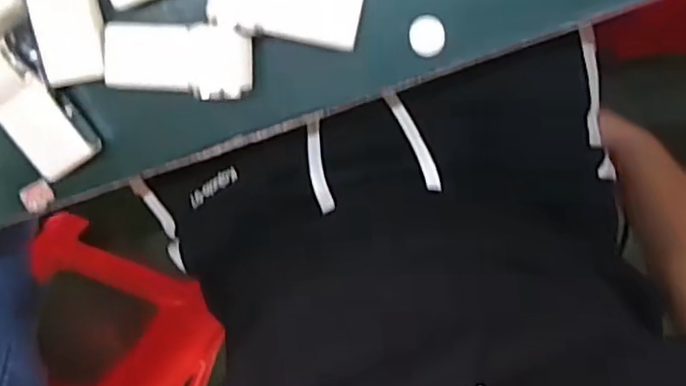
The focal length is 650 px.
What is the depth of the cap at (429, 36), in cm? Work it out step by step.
Edges: (427, 14), (427, 58)
Actual size ≈ 2.9 cm
Size in the image = 58 − 14 = 44 px
Distance = focal length × actual size ÷ size in the image = 650 × 2.9 ÷ 44 = 42.8 cm
